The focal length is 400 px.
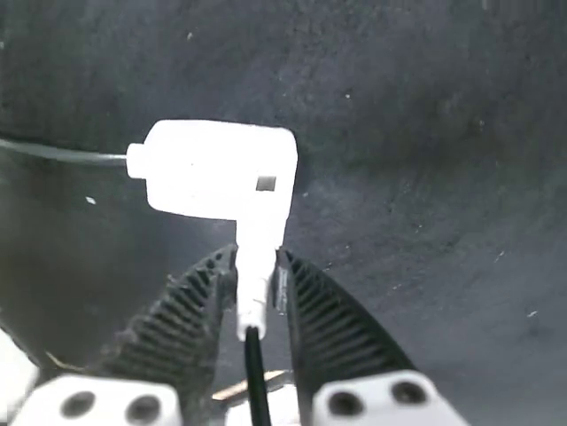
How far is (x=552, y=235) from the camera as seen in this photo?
6.55 inches

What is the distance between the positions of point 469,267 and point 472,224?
0.025 metres

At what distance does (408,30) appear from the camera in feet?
0.397

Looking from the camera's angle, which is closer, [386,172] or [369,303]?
[386,172]

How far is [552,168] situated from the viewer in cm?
14.7

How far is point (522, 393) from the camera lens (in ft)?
0.785

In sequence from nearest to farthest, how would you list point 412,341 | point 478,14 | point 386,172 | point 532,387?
1. point 478,14
2. point 386,172
3. point 412,341
4. point 532,387

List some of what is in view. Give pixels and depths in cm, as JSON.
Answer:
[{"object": "white plug", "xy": [255, 280], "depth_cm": 11.8}, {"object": "outlet socket", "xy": [217, 169], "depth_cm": 13.0}]

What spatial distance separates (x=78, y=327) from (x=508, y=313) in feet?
0.716

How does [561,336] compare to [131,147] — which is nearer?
[131,147]

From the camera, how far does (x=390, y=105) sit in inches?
5.31

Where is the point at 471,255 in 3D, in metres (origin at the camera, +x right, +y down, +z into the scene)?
(0.083, 0.020, 0.174)

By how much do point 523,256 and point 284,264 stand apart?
0.379 feet

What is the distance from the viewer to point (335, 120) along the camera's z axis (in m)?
0.139

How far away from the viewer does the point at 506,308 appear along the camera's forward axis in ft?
0.638

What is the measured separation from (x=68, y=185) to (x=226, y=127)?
0.238 feet

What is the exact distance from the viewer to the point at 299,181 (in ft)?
0.506

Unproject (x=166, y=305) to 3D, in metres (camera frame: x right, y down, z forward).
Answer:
(-0.026, 0.023, 0.094)
